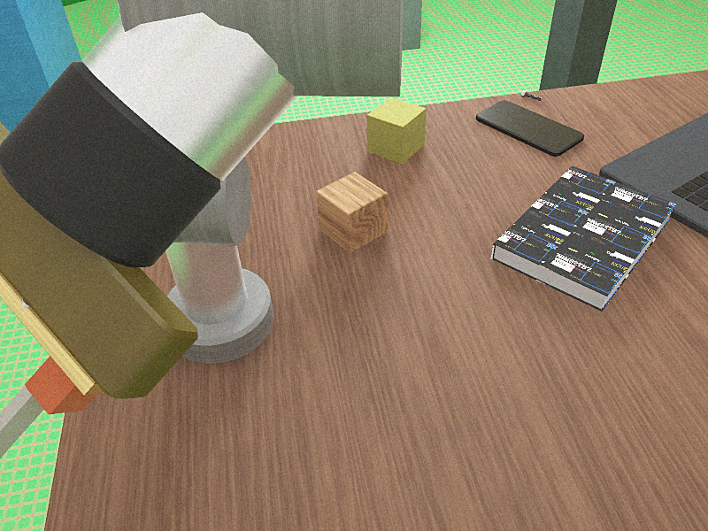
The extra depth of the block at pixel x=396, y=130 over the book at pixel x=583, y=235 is 0.13 meters.
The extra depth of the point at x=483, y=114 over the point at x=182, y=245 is 0.40 meters.
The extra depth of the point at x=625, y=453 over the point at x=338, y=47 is 0.33 meters.
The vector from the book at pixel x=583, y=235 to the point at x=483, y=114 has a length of 0.31 meters.
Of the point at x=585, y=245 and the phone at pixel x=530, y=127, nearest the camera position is the point at x=585, y=245.
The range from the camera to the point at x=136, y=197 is 0.21 meters.
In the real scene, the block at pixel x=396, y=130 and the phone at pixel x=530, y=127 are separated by 0.21 meters, point to point.
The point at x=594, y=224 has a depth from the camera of 0.72 meters.
